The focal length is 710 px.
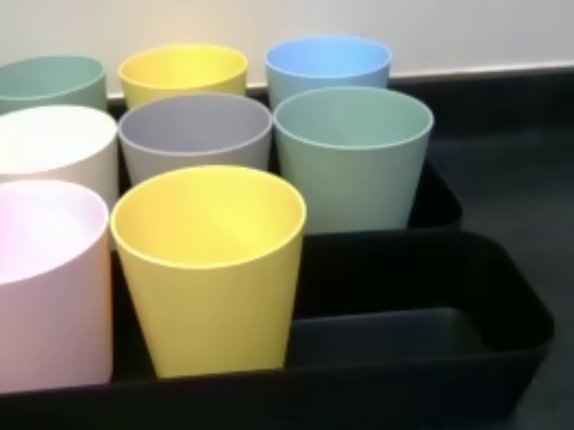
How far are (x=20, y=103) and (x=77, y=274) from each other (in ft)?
0.549

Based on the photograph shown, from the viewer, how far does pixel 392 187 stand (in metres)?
0.369

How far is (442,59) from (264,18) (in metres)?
0.144

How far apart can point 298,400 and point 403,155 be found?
140 mm

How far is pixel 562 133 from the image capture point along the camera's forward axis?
23.32 inches

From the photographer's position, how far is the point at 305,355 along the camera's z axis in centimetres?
34.5

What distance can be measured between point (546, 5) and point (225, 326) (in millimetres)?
409

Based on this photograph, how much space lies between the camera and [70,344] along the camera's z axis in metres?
0.275

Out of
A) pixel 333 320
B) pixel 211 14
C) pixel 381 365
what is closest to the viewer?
pixel 381 365

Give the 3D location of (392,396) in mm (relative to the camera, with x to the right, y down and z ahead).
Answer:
(43, 75, 290)

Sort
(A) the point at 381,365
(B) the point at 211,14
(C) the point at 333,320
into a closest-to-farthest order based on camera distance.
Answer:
(A) the point at 381,365 < (C) the point at 333,320 < (B) the point at 211,14

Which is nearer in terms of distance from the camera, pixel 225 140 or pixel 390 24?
pixel 225 140

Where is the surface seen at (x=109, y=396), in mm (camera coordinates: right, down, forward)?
(-71, 72, 271)

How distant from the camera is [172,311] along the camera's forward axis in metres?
0.269

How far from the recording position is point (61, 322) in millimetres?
266

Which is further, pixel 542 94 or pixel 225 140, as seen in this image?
pixel 542 94

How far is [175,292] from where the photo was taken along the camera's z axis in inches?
10.30

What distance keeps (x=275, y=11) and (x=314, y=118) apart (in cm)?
13.6

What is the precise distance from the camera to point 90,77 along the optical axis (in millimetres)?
448

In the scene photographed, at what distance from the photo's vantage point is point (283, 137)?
0.378 metres

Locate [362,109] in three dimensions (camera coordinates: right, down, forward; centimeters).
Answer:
(4.3, -6.2, 42.4)

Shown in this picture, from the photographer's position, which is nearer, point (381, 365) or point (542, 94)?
point (381, 365)

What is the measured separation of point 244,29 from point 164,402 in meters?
0.329
